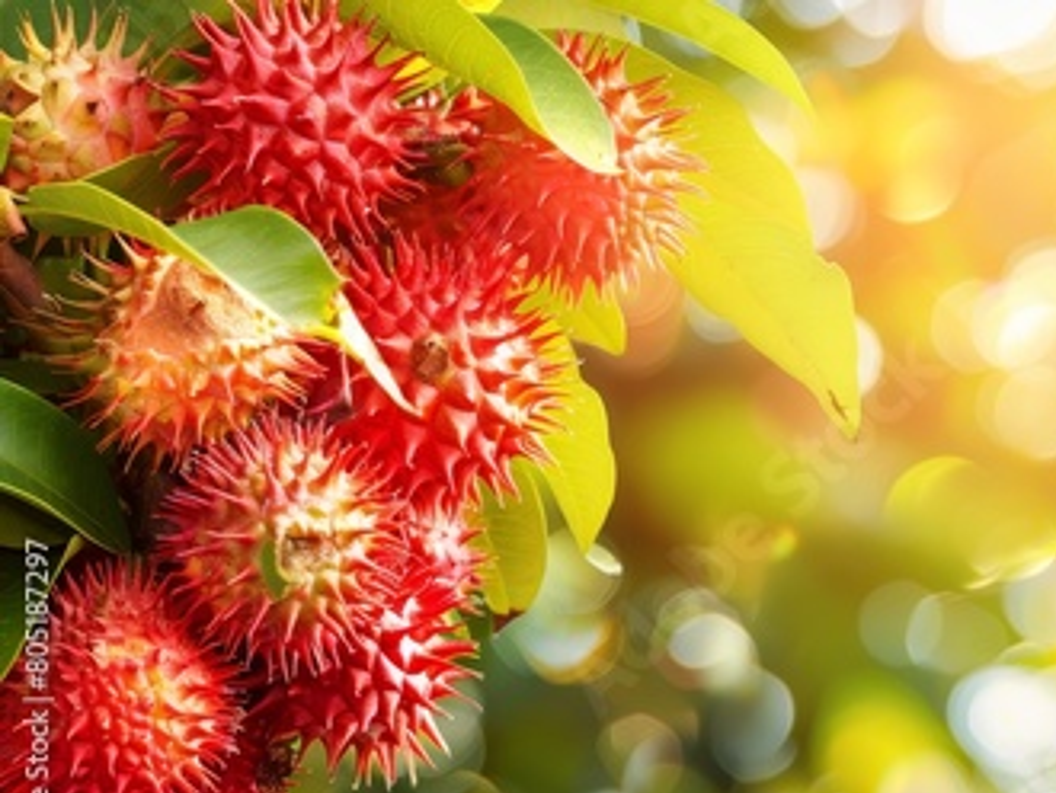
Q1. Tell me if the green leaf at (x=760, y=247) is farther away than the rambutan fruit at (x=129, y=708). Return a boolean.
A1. True

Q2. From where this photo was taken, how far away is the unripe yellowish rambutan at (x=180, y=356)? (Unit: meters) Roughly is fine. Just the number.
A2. 0.64

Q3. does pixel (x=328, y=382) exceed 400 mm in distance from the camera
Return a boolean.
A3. True

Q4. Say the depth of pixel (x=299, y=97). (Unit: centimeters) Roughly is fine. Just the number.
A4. 65

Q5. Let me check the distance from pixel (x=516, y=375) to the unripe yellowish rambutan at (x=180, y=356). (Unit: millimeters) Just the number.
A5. 67

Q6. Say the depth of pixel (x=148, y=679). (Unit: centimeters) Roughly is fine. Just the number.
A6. 65

